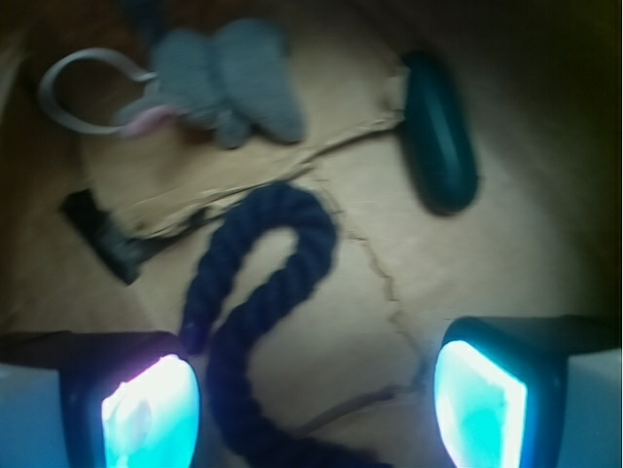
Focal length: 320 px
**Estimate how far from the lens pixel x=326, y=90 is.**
6 inches

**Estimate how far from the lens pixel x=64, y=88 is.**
6 inches

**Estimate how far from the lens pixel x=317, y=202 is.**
5 inches

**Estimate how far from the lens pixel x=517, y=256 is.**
5 inches

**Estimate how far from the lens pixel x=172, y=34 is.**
5 inches

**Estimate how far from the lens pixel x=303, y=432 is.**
5 inches

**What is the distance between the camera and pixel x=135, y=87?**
6 inches

